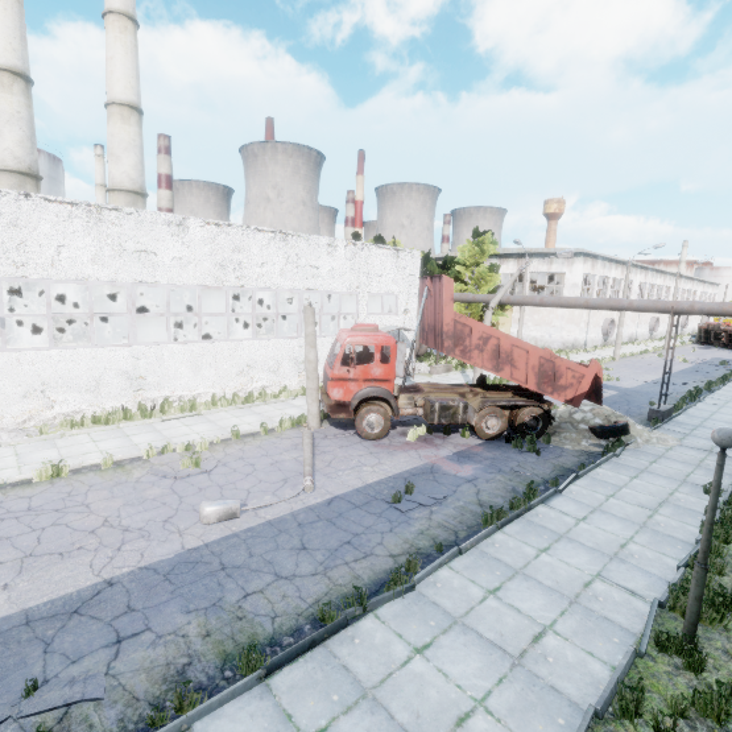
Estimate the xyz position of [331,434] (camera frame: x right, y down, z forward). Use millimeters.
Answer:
(-1284, 2500, 15468)

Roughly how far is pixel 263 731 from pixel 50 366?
14558 mm

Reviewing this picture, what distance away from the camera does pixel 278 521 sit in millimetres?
9521

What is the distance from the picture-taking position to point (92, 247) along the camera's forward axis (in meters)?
14.9

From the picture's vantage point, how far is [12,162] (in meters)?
26.6

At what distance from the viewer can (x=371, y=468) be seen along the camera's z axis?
12671 mm

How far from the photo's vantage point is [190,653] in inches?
236

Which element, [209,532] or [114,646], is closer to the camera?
[114,646]

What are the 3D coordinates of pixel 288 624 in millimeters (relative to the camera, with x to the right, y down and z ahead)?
(-1232, 4043, 6648)

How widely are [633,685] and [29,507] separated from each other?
11.9 metres

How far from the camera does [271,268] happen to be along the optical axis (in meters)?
20.0

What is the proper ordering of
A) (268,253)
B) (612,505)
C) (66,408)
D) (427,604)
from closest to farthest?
(427,604)
(612,505)
(66,408)
(268,253)

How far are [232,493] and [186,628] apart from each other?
4336 mm

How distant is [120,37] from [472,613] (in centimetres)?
4117

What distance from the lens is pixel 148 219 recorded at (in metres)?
16.0

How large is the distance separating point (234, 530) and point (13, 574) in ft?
12.5

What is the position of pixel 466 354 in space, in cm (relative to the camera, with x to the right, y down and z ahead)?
(344, -42, 1477)

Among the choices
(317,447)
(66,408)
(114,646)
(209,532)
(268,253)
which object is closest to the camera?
(114,646)

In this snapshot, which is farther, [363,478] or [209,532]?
[363,478]

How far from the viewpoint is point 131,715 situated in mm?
5087

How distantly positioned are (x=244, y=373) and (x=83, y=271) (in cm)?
778

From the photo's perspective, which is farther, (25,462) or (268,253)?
(268,253)

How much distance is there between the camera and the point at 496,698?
18.7 ft
